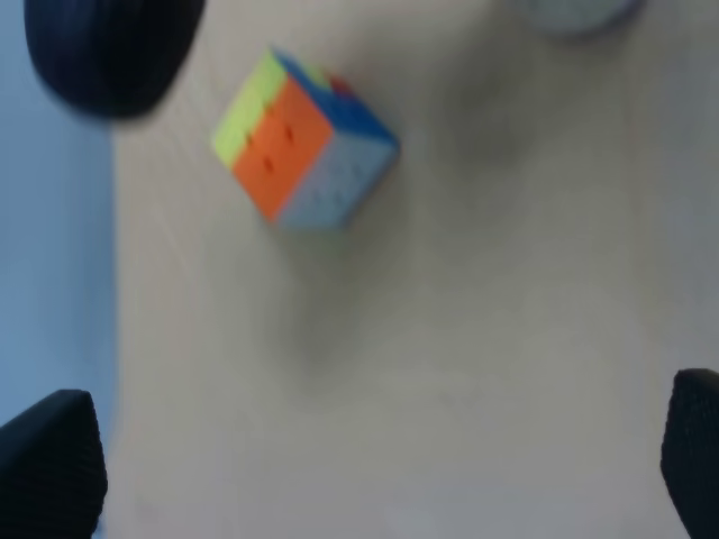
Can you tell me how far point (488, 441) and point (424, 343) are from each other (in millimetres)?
54

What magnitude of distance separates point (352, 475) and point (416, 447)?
0.042 meters

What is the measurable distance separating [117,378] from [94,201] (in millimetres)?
120

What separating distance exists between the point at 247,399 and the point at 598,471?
0.195 m

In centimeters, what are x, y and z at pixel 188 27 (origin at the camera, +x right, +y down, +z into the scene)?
(-4.8, -6.7, 18.9)

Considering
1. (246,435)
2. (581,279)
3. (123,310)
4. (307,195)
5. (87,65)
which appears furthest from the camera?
(123,310)

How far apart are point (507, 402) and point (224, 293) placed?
180 millimetres

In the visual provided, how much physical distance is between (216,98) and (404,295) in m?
0.169

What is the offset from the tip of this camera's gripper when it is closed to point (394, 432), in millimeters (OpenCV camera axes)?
(12, 52, 218)

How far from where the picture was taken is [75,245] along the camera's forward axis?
1.564 ft

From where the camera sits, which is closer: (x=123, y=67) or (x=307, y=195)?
(x=123, y=67)

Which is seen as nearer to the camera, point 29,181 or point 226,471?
point 226,471

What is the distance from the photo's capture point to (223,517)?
1.324 feet

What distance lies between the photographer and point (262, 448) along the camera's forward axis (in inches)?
15.20

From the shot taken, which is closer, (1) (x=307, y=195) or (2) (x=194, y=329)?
(1) (x=307, y=195)

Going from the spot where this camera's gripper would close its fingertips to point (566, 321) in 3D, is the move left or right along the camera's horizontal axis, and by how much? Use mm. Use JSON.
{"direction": "right", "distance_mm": 82}

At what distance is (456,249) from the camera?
1.044 feet

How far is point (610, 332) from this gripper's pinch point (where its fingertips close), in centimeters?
18.7

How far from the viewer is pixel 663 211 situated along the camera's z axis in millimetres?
269

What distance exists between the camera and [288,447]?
37.6 centimetres

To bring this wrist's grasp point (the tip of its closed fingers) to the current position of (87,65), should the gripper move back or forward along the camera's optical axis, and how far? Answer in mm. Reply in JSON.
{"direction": "forward", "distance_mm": 50}

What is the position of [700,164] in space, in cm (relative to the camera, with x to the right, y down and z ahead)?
(12.8, -4.0, 26.2)

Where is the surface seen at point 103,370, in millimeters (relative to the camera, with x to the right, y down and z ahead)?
(-174, 66, 463)

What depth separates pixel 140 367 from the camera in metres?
0.443

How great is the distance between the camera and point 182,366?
421 mm

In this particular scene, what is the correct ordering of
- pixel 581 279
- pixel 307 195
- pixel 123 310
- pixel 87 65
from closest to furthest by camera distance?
pixel 87 65 → pixel 581 279 → pixel 307 195 → pixel 123 310

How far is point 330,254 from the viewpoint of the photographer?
1.175ft
